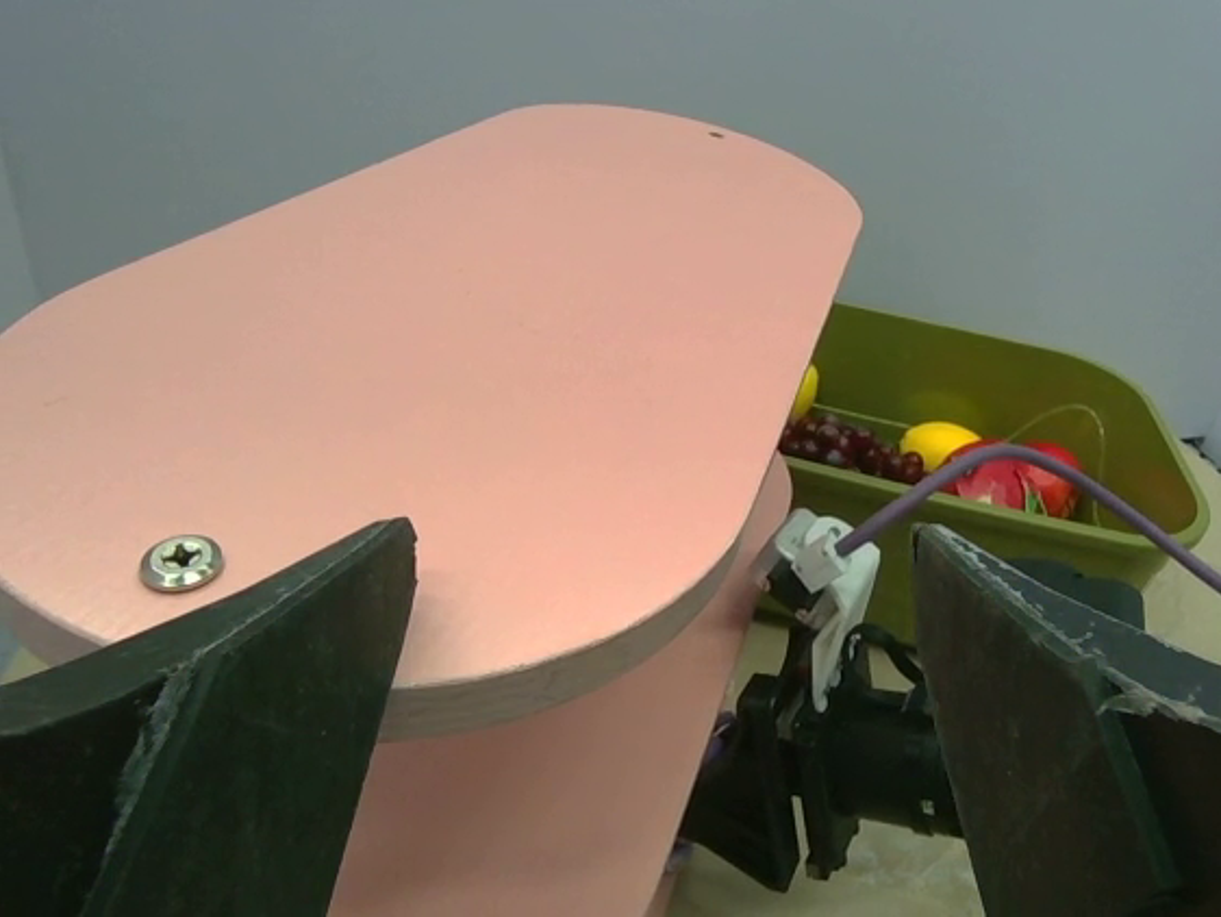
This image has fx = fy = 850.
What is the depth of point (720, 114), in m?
0.694
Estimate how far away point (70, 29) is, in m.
0.556
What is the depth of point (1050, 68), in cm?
74.0
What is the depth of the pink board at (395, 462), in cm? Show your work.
Actual size ~ 24.4 cm
Endpoints: (16, 616), (838, 283)
Size in the image = sqrt((838 - 16)**2 + (616 - 283)**2) = 887 px
Depth = focal length * actual size / size in the image = 850 * 24.4 / 887 = 23.4 cm
